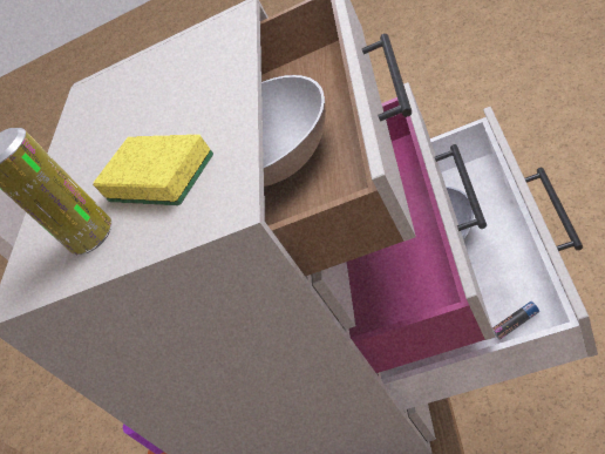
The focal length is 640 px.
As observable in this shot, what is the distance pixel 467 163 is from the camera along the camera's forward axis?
42.78 inches

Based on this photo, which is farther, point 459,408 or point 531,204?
point 459,408

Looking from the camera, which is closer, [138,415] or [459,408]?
[138,415]

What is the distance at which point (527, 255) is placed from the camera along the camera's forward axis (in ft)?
3.00

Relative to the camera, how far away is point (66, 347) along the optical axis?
68.0 cm

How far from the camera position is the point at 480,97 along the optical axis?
262.2cm

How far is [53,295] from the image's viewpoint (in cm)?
63.6

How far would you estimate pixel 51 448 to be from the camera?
94.73 inches

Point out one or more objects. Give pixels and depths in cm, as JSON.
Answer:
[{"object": "battery", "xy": [515, 319], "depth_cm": 83.9}, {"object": "sponge", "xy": [154, 169], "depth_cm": 64.8}, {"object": "can", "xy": [43, 190], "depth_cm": 59.8}]

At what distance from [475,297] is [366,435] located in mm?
285

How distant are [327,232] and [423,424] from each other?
15.88 inches

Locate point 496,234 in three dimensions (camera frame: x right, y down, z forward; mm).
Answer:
(294, 10, 964)

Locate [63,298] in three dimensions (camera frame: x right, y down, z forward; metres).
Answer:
(-0.230, 0.069, 0.624)

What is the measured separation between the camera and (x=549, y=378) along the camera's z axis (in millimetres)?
1745

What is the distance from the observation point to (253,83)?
73.3cm

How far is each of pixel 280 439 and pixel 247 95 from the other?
448 mm

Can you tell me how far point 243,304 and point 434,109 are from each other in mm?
2221
